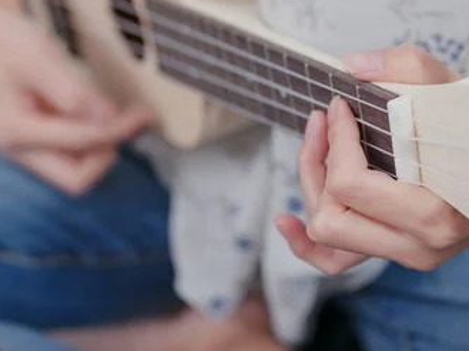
the spot at pixel <446, 221> ↔ the ukulele fretboard at <263, 77> distance ... 15.0 centimeters
3D distance between the spot at pixel <320, 256> and the spot at pixel <405, 163> ... 9.3 centimeters
measured depth of the ukulele fretboard at <263, 77> ... 68.9 centimeters
the spot at pixel <89, 226> camera range ... 88.4 centimeters
the spot at pixel <320, 256> z distance from camera ... 65.3 centimeters
